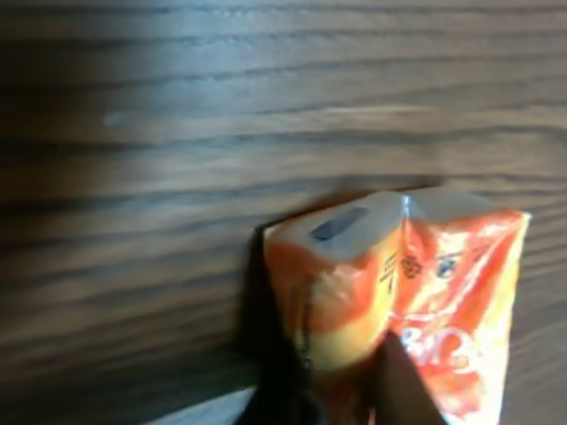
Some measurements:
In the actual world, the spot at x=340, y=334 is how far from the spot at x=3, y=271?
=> Best guess: 5.5 cm.
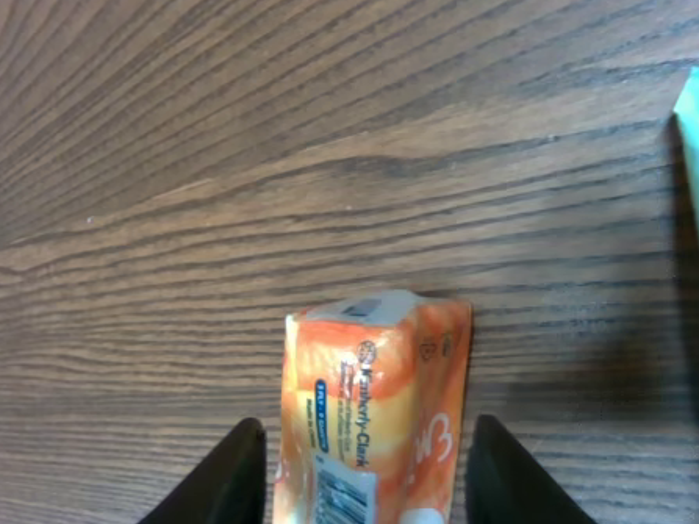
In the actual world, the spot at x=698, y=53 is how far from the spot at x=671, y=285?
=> Best guess: 5.0 cm.
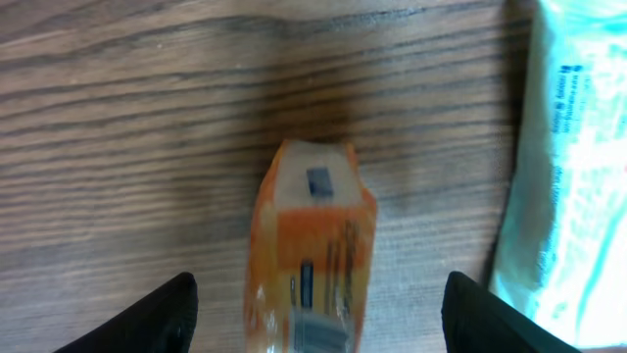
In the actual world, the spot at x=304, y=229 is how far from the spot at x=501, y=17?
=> Best guess: 8.8 cm.
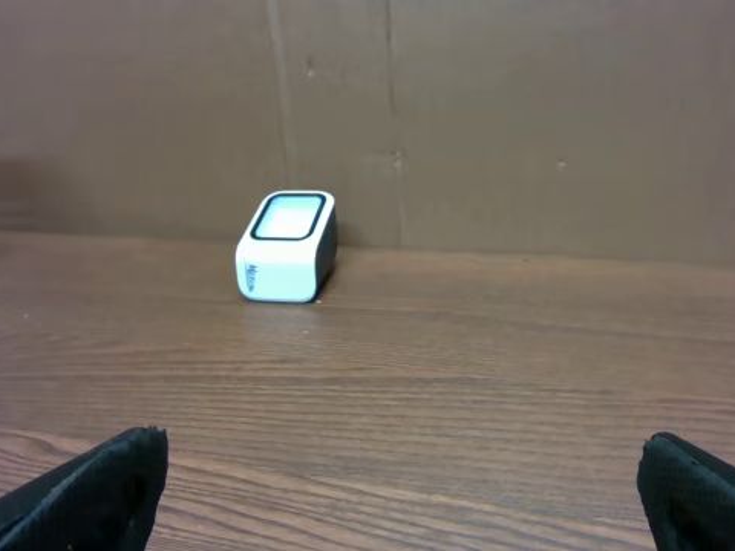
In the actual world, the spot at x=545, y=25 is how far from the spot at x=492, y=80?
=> Best guess: 7.5 cm.
